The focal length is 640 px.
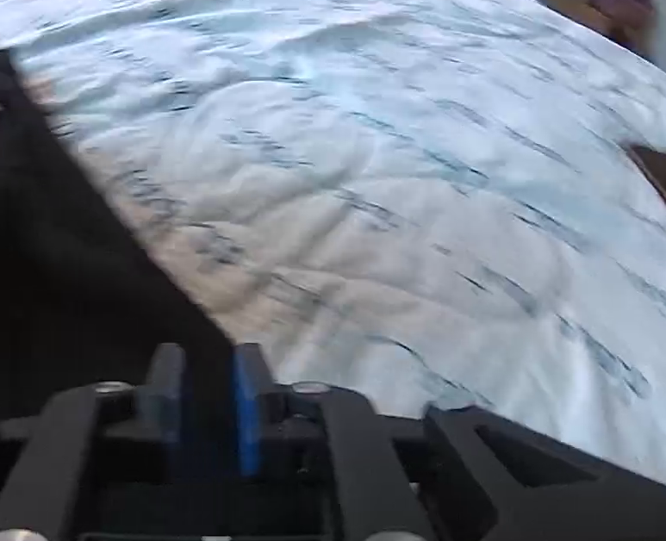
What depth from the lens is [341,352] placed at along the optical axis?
0.734 feet

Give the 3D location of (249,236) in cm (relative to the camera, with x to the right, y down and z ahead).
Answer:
(-3.3, -1.4, 25.4)

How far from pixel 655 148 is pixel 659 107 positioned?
0.345 ft

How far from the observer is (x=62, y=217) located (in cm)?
22.1

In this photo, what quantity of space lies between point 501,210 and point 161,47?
210mm

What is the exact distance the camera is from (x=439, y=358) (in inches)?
9.17

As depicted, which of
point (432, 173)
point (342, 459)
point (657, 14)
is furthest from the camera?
point (657, 14)

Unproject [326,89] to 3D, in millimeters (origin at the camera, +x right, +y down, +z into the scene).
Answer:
(-2, -103, 358)

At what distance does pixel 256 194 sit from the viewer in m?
0.274

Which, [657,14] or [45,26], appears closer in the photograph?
[45,26]

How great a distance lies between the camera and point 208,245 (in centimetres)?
24.5

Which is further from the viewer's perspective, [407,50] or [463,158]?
[407,50]

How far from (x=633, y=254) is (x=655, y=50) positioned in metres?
2.205

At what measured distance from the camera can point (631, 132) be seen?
0.440 m

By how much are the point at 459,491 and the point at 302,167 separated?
0.233 metres

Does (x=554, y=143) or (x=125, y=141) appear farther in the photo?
(x=554, y=143)

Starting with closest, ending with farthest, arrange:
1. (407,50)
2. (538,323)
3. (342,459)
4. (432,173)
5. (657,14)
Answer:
(342,459)
(538,323)
(432,173)
(407,50)
(657,14)

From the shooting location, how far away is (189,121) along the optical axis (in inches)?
11.85

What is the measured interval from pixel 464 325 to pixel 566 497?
0.182 m

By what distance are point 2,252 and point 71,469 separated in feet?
0.521

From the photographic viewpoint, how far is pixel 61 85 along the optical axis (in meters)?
0.297

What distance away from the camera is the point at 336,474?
7.5 cm

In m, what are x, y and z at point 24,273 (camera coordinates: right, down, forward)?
(-0.103, 0.002, 0.199)
